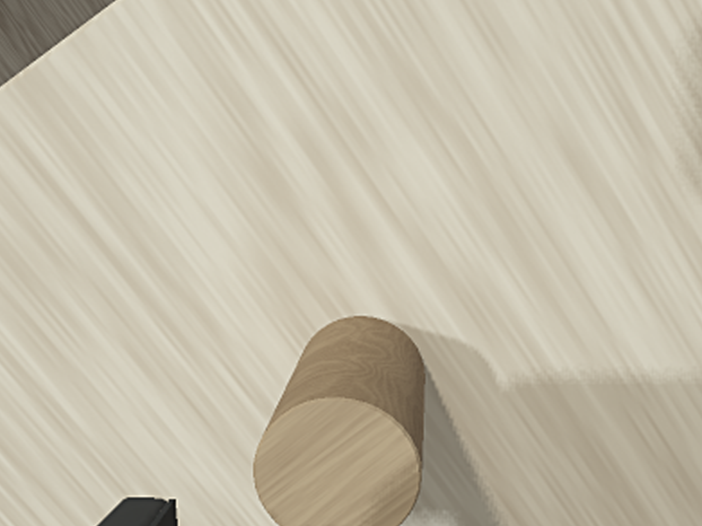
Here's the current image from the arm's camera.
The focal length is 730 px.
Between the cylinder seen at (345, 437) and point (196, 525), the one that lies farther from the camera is point (196, 525).
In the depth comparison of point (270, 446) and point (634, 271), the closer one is point (270, 446).
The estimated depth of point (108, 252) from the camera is 19.9 centimeters.
